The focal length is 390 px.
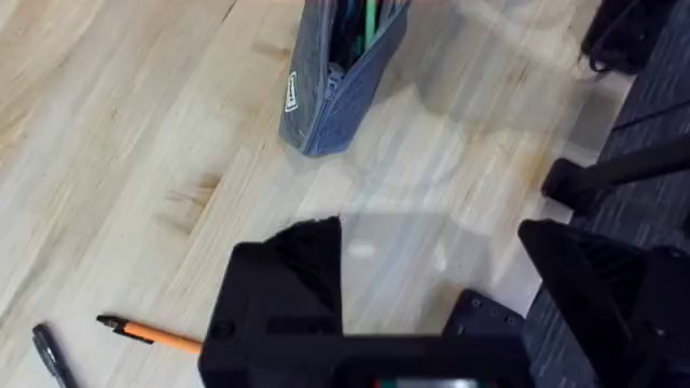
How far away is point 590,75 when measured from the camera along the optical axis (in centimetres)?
44.2

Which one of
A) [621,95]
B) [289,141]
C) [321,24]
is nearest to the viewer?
[321,24]

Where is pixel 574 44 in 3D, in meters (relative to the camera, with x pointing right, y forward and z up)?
(0.264, 0.446, 0.174)

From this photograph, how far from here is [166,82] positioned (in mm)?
447

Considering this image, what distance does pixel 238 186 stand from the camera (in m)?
0.432

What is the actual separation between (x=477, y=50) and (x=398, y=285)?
0.279m

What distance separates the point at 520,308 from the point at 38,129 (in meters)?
0.565

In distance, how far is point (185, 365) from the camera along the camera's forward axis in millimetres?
410

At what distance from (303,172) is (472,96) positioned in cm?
20.8

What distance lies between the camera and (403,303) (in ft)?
1.362

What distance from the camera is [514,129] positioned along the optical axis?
1.429ft

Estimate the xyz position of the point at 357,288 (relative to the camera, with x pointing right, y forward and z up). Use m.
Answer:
(0.016, 0.417, -0.096)

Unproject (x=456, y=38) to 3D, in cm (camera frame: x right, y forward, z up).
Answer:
(13.1, 44.9, 18.3)

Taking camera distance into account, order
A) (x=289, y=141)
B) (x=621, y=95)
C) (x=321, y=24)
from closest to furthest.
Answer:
(x=321, y=24) < (x=289, y=141) < (x=621, y=95)

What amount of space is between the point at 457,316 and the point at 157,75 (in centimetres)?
42.2

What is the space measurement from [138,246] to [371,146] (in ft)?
0.906

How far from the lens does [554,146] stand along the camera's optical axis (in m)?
0.433

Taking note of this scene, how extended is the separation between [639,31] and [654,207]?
42.09 inches

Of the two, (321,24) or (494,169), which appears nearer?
(321,24)

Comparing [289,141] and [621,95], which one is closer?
[289,141]

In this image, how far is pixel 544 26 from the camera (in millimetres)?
450

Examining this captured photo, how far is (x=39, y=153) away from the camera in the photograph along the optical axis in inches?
17.28
